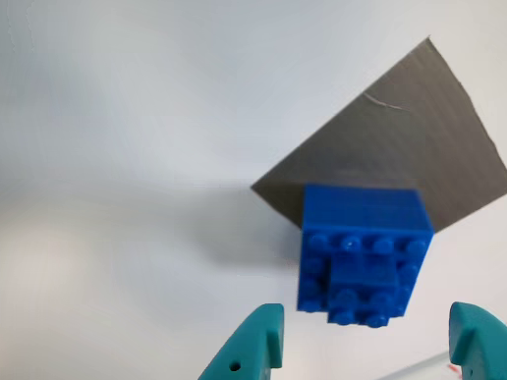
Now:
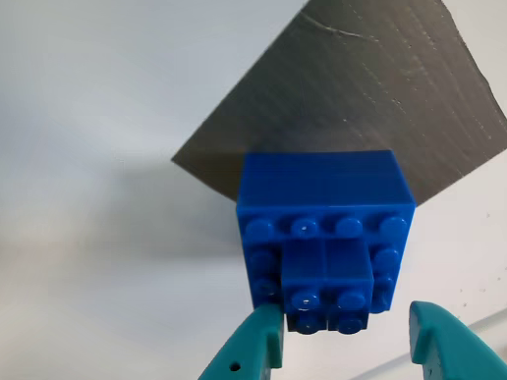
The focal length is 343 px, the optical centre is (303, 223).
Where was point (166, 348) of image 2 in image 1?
[204, 345]
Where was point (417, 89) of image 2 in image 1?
[441, 147]
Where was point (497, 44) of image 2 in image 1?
[503, 119]
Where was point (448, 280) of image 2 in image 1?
[455, 299]
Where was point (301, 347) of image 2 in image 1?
[321, 352]
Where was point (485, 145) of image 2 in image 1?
[491, 191]
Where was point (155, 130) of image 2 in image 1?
[238, 164]
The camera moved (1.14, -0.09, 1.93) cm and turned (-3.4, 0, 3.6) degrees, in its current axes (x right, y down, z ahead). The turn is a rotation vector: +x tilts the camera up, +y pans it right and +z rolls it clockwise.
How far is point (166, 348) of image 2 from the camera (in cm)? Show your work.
Same point in image 1: (204, 345)
Lens distortion: small
With the camera's turn undone = (204, 345) rotated by (3.4, 0, -3.6) degrees = (213, 328)
Parallax in x = 213 − 166 = 47 px
Pixels from centre = 213 − 303 = -90 px
Depth = (focal length × move right − pixels from centre × move ahead) ÷ parallax = (343 × 1.14 − (-90) × 1.93) ÷ 47 = (391.02 − (-173.7)) ÷ 47 = 564.72 ÷ 47 = 12.0 cm
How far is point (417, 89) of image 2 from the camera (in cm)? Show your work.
Same point in image 1: (441, 147)
Lens distortion: small
With the camera's turn undone = (441, 147) rotated by (3.4, 0, -3.6) degrees = (437, 117)
Parallax in y = 117 − 89 = 28 px
Pixels from centre = 117 − 223 = -106 px
Depth = (focal length × move down − pixels from centre × move ahead) ÷ parallax = (343 × (-0.09) − (-106) × 1.93) ÷ 28 = (-30.87 − (-204.58)) ÷ 28 = 173.71 ÷ 28 = 6.2 cm
